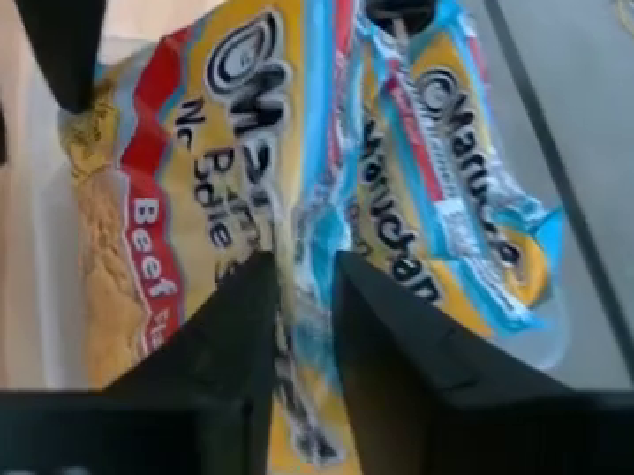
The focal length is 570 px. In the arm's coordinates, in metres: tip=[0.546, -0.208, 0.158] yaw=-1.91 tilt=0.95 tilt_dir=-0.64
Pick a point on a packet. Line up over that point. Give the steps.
Packet: at (211, 147)
Where the gripper would land: (130, 400)
Error right in the picture: about -0.010 m (as if seen from straight overhead; perspective puts the point's pixel right of the landing spot)
Error up in the picture: about 0.045 m
Picture right, in the arm's axes = (cos(yaw), sin(yaw)) = (cos(-1.91), sin(-1.91)) = (-0.333, -0.943)
Picture up, in the arm's axes = (-sin(yaw), cos(yaw)) = (0.943, -0.333)
Move = error right * picture right + error up * picture up = -0.010 * (-0.333, -0.943) + 0.045 * (0.943, -0.333) = (0.046, -0.006) m
New position = tip + move = (0.546, -0.208) + (0.046, -0.006) = (0.592, -0.214) m
Length of the move = sqrt(0.046^2 + (-0.006)^2) = 0.046 m
Lined up before the move (within 0.02 m)? 0.046 >= 0.02, so no
